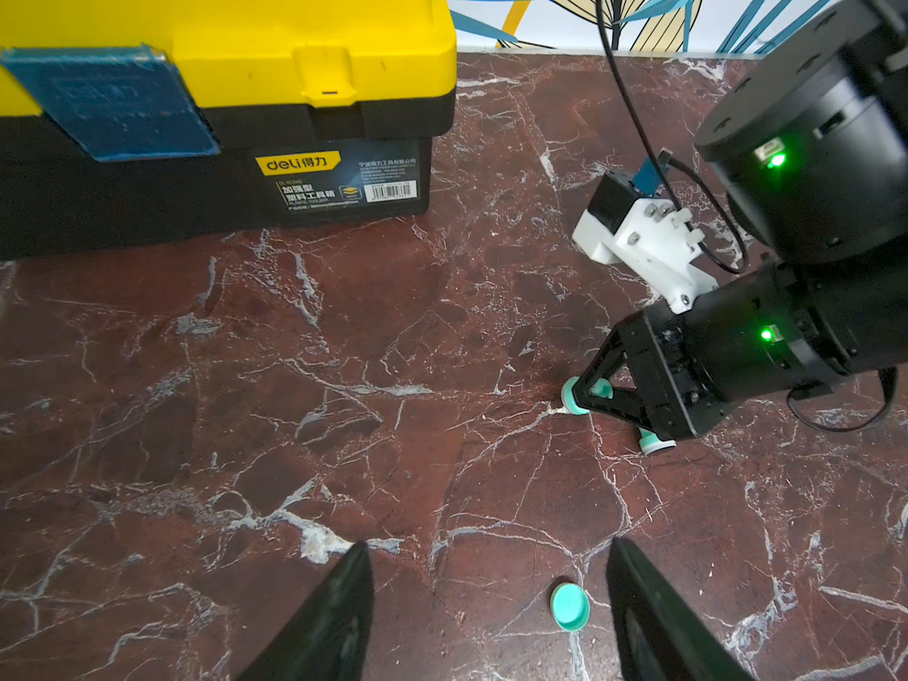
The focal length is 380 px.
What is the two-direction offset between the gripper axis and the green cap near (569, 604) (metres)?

right by 0.055, then down by 0.189

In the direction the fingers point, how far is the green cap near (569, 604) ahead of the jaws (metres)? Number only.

0.099

